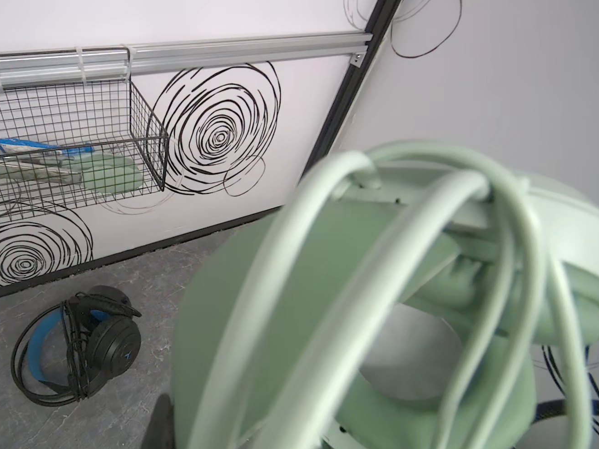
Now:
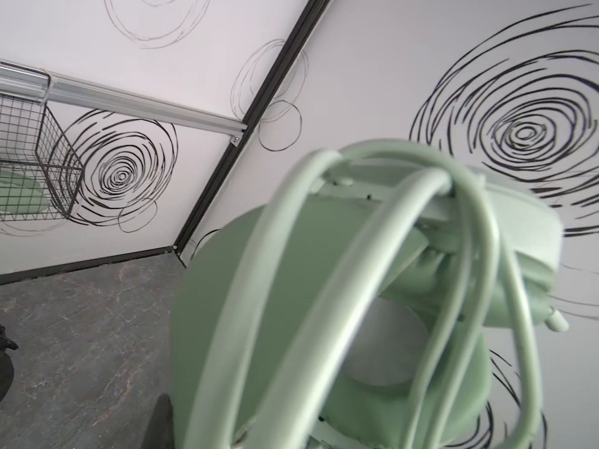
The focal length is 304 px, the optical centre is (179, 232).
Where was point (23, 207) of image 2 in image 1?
[120, 186]
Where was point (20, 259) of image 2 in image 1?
[139, 235]
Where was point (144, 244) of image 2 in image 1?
[255, 206]
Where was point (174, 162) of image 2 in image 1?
[277, 107]
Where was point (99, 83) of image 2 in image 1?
[179, 40]
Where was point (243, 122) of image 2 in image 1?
[366, 32]
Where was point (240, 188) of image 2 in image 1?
[369, 119]
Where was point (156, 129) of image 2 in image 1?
[251, 73]
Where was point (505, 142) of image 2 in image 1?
out of view
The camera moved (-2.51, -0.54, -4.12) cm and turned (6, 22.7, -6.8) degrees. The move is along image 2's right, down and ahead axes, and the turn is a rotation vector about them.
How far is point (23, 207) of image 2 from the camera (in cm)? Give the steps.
Same point in image 1: (120, 186)
Lens distortion: small
With the camera's turn undone = (120, 186) rotated by (-6, -22.7, 6.8) degrees = (-16, 198)
Parallax in x = -16 - 23 = -39 px
Pixels from centre = -16 - 179 = -195 px
Depth = (focal length * move right - pixels from centre * move ahead) / parallax = (304 * (-2.51) - (-195) * (-4.12)) / (-39) = (-763.04 - 803.4) / (-39) = -1566.44 / (-39) = 40.2 cm
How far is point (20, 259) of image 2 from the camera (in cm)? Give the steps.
Same point in image 1: (139, 235)
Lens distortion: small
With the camera's turn undone = (139, 235) rotated by (-6, -22.7, 6.8) degrees = (-1, 257)
Parallax in x = -1 - 20 = -21 px
Pixels from centre = -1 - 179 = -180 px
Depth = (focal length * move right - pixels from centre * move ahead) / parallax = (304 * (-2.51) - (-180) * (-4.12)) / (-21) = (-763.04 - 741.6) / (-21) = -1504.64 / (-21) = 71.6 cm
